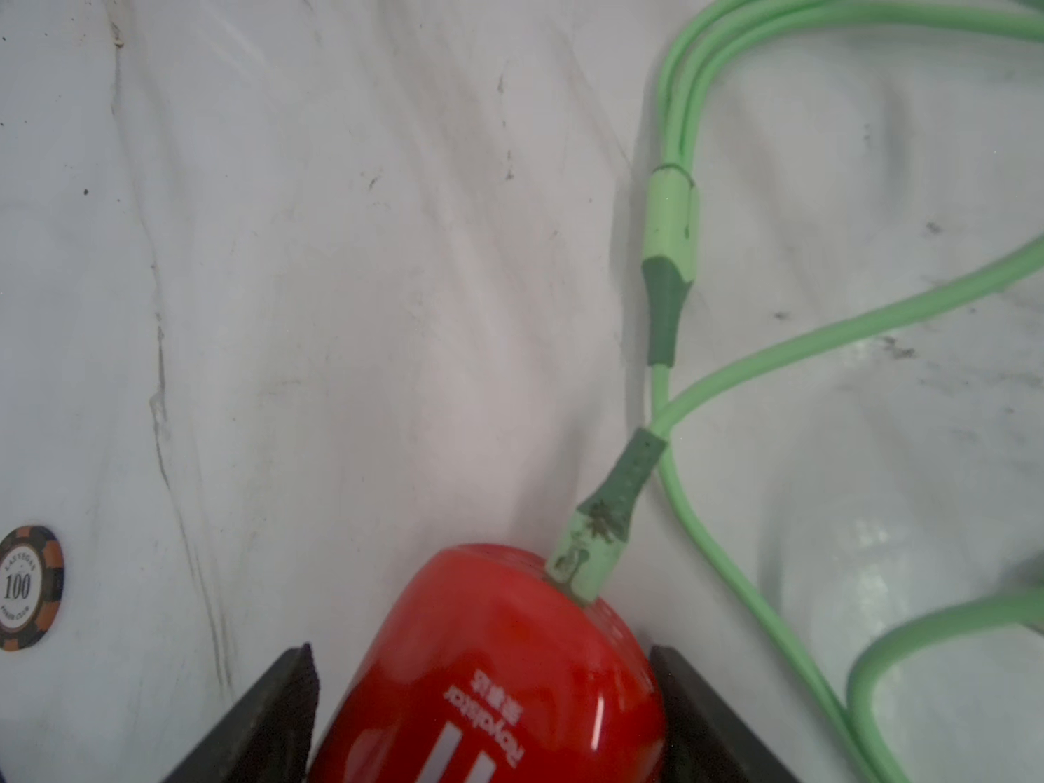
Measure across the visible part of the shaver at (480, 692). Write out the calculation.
Actual size ≈ 5.4 cm
Endpoints: (348, 692), (659, 692)
Size in pixels = 659 − 348 = 311 px
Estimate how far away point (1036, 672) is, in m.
0.079
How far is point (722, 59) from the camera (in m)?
0.112
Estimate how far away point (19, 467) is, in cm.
18.1
